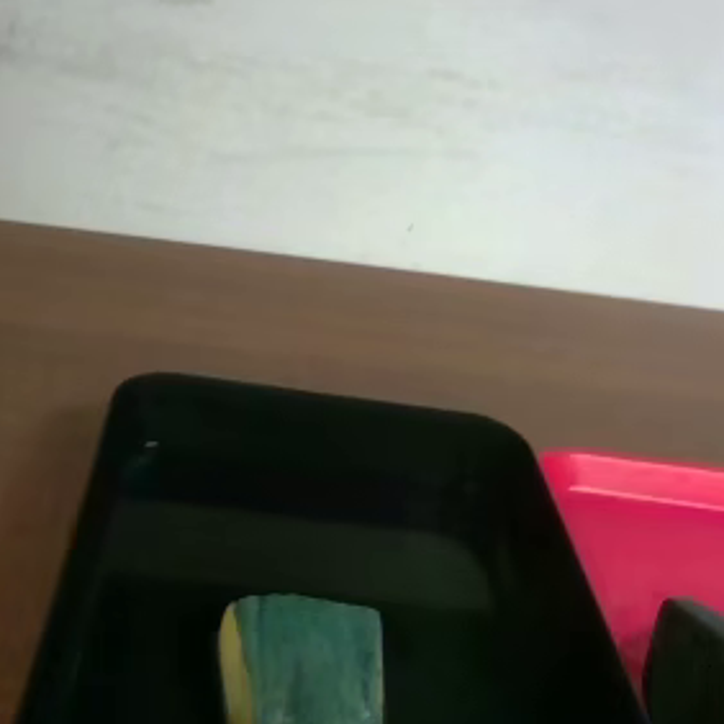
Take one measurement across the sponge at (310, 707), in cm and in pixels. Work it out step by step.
Real size: about 4.8 cm
Edge pixels: (226, 715), (380, 702)
Apparent size = sqrt((380 - 226)^2 + (715 - 702)^2) = 155 px
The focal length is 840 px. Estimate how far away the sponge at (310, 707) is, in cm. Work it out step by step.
Depth = focal length * real size / apparent size = 840 * 4.8 / 155 = 26.0 cm
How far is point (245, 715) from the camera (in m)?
0.257
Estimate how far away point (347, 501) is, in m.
0.383
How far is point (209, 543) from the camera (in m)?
0.349
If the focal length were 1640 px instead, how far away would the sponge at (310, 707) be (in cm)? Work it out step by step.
Depth = focal length * real size / apparent size = 1640 * 4.8 / 155 = 50.8 cm
